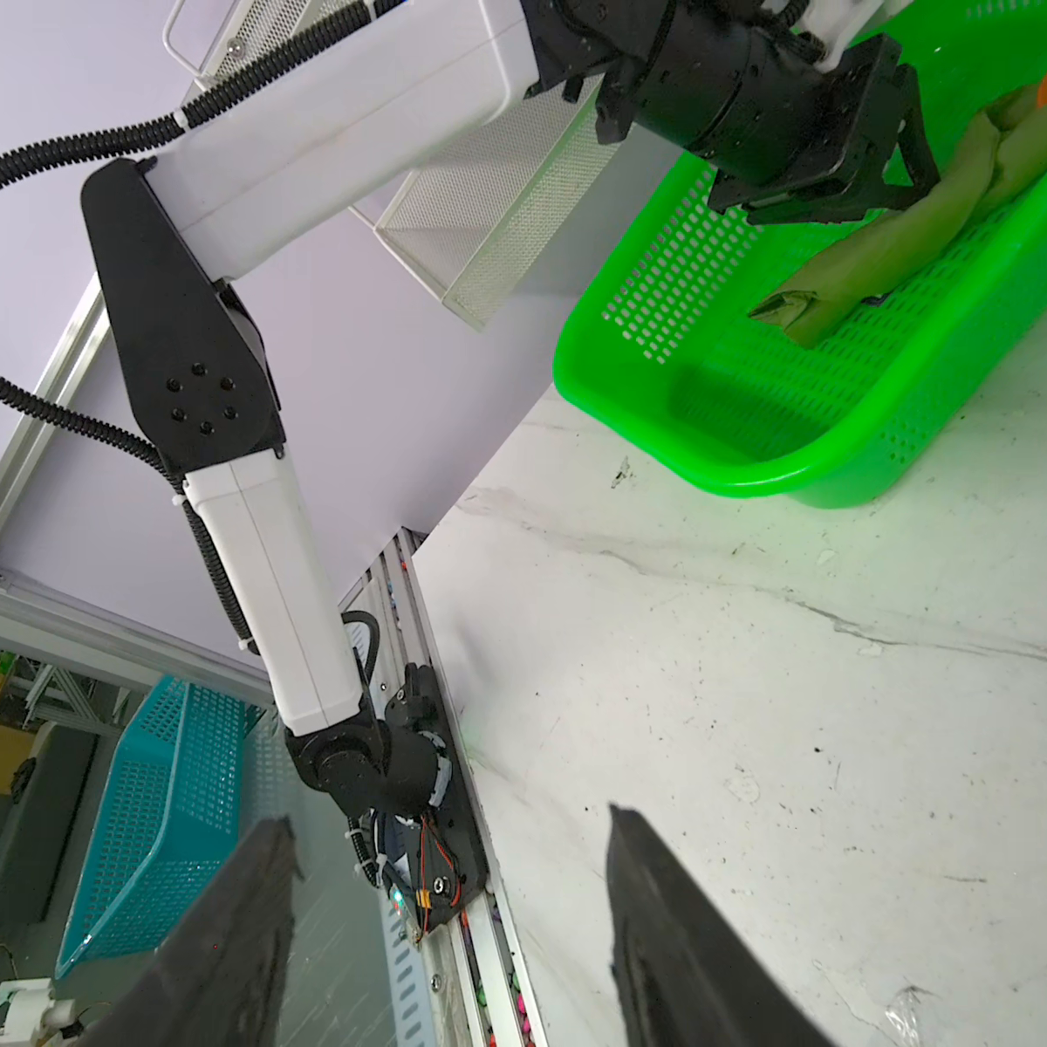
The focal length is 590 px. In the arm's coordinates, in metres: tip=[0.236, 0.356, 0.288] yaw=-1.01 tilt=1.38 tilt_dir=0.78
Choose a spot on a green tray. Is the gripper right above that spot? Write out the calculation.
Green tray: at (762, 416)
Going straight down, the gripper lands at: (965, 1019)
Error right in the picture: about 0.053 m (as if seen from straight overhead; perspective puts the point's pixel left of the landing spot)
Error up in the picture: about 0.296 m
Picture right, in the arm's axes = (cos(yaw), sin(yaw)) = (cos(-1.01), sin(-1.01)) = (0.532, -0.847)
Picture up, in the arm's axes = (-sin(yaw), cos(yaw)) = (0.847, 0.532)
Move = error right * picture right + error up * picture up = 0.053 * (0.532, -0.847) + 0.296 * (0.847, 0.532) = (0.279, 0.113) m
Target = tip + move = (0.236, 0.356) + (0.279, 0.113) = (0.515, 0.469) m
Distance to move = sqrt(0.279^2 + 0.113^2) = 0.301 m
Lined up (within 0.02 m)? 0.301 >= 0.02, so no
